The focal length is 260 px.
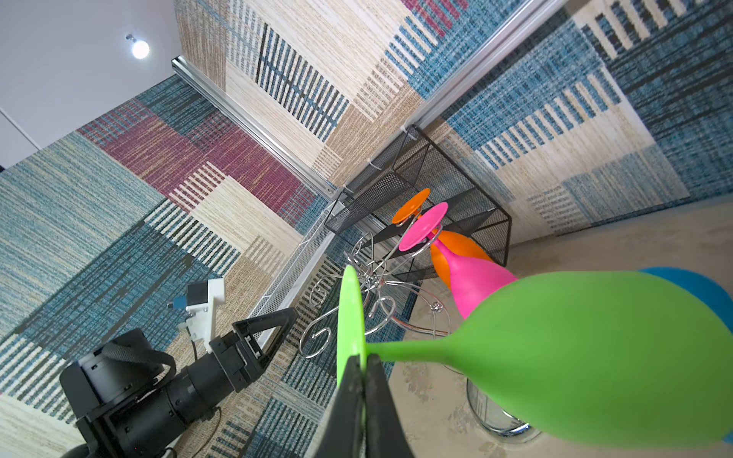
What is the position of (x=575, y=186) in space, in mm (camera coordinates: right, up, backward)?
(403, 70, -487)

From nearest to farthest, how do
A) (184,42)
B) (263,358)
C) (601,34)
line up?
(263,358), (601,34), (184,42)

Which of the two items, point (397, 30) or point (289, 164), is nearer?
point (397, 30)

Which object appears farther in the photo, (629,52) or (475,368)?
(629,52)

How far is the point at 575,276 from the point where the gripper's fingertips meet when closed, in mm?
95

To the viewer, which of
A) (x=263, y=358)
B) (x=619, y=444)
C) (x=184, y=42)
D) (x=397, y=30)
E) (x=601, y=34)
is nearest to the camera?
(x=619, y=444)

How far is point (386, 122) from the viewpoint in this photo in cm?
56.7

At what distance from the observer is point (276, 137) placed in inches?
30.42

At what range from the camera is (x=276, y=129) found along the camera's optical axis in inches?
29.30

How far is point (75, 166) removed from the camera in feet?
1.813

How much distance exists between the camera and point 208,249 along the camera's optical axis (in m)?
0.637

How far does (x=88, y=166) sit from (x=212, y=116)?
29.5cm

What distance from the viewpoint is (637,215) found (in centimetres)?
46.6

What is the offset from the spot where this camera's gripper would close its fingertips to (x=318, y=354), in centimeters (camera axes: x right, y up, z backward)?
(-11.8, -27.5, -60.5)

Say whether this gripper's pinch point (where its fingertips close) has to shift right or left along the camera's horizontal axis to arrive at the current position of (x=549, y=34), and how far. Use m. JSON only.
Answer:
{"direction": "right", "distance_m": 0.261}

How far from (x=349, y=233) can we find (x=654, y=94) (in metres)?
0.696

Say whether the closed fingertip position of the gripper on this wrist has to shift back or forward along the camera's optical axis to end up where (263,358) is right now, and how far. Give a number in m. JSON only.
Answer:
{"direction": "forward", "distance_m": 0.215}

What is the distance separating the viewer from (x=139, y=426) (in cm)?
26.6

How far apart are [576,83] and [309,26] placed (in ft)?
1.495

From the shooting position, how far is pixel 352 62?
19.65 inches

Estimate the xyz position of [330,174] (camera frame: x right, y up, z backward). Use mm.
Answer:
(-97, 146, -788)

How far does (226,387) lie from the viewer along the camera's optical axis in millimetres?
307

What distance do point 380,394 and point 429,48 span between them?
491 millimetres

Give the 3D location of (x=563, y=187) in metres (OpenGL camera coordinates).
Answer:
(0.388, 0.071, -0.498)

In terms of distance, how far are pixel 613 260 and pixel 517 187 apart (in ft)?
0.642

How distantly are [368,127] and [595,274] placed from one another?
1.801 ft

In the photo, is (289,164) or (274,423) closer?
(274,423)
